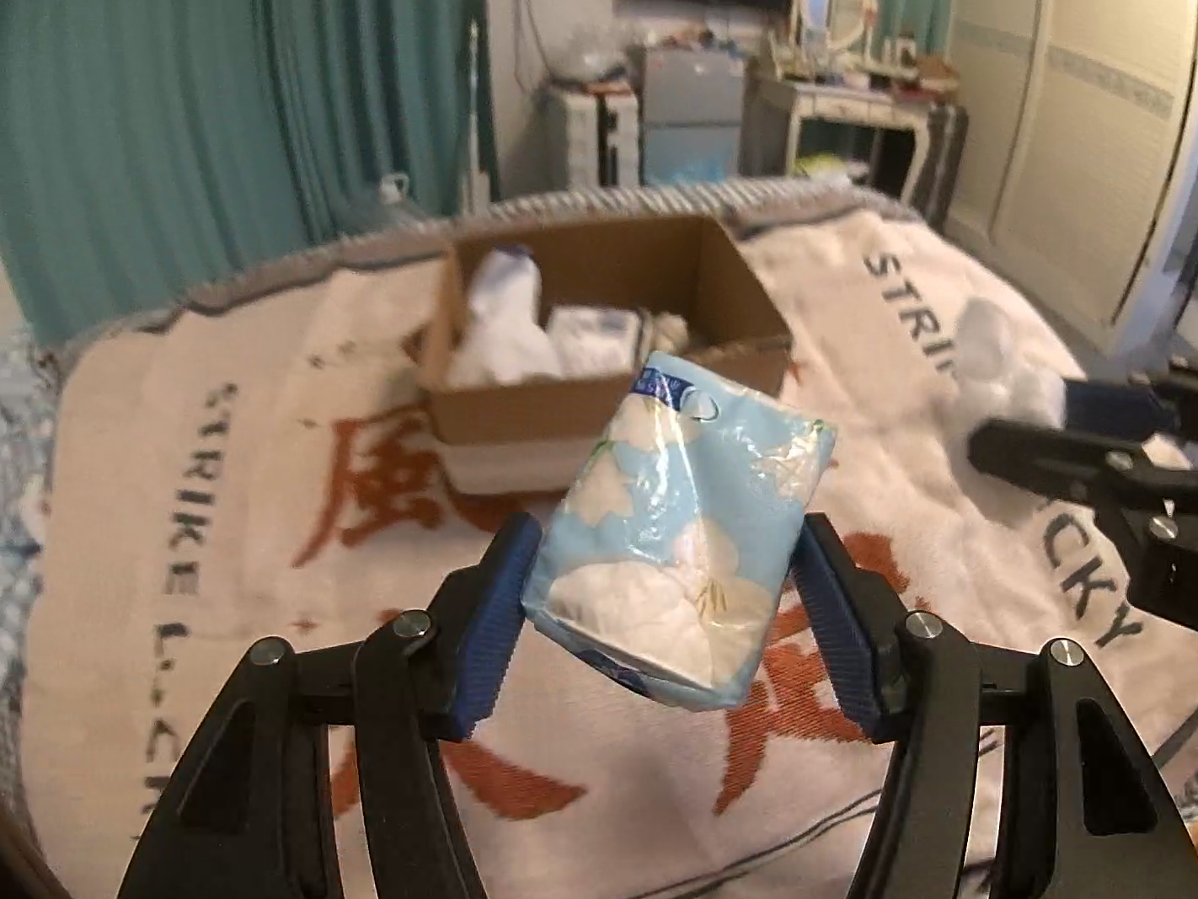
[request] Determine whether the blue tissue pack is narrower than 40 millimeters.
[reply] No
[request] The blanket at pixel 249,477 or the cardboard box: which one is nearer the camera? Use a full sentence.
[reply] When the blanket at pixel 249,477 and the cardboard box are compared by distance to the camera, the closer is the cardboard box.
[request] Please tell me the depth of the blue tissue pack as seen from the camera. Use a full sentence.
[reply] From the viewpoint of this photo, the blue tissue pack is 108 millimeters away.
